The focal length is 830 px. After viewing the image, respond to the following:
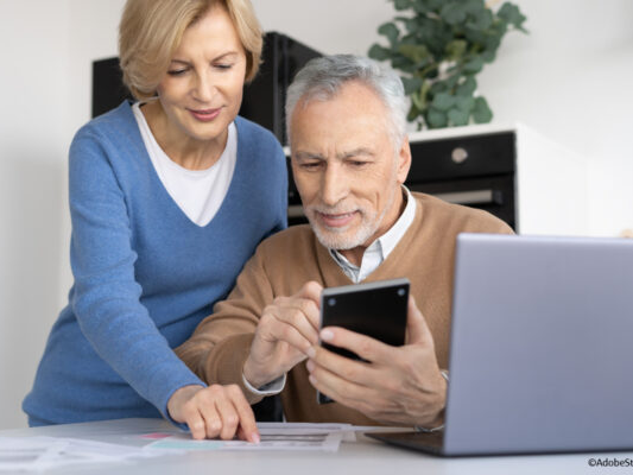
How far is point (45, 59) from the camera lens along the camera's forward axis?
3590mm

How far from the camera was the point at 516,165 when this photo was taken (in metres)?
2.34

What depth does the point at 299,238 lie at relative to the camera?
154 centimetres

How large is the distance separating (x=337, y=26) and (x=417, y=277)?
6.39 ft

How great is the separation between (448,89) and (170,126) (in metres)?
1.42

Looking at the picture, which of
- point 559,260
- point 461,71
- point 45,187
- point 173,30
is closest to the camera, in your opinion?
point 559,260

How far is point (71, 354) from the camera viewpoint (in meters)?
1.52

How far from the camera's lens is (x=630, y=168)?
2664mm

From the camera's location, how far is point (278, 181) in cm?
161

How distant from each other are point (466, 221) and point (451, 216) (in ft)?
0.11

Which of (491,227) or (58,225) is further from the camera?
(58,225)

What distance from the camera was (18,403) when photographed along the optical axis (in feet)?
10.8

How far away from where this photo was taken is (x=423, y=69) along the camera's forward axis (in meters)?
2.76

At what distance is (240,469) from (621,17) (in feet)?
7.58

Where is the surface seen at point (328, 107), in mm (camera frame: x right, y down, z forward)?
(20, -220, 1410)

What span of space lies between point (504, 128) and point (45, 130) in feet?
6.82

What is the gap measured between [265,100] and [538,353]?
6.46ft

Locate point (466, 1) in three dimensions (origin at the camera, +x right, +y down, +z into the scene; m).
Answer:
(0.46, -0.73, 2.59)

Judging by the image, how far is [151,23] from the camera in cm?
133

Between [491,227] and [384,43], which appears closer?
[491,227]

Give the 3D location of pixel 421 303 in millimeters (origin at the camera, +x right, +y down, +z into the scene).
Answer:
(172, 109, 1378)

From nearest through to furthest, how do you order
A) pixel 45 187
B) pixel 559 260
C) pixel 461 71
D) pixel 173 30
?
1. pixel 559 260
2. pixel 173 30
3. pixel 461 71
4. pixel 45 187
